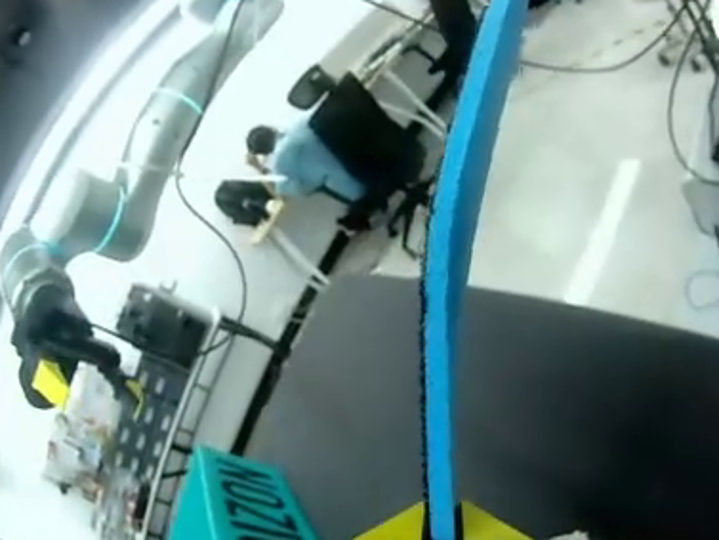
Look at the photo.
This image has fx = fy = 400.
deeper object, point (151, 430) vs point (441, 533): point (151, 430)
depth reading for point (609, 77) (feet): 6
relative depth point (195, 315) wrt point (409, 315) (feet): 6
point (533, 31) or point (437, 401) in front: point (437, 401)
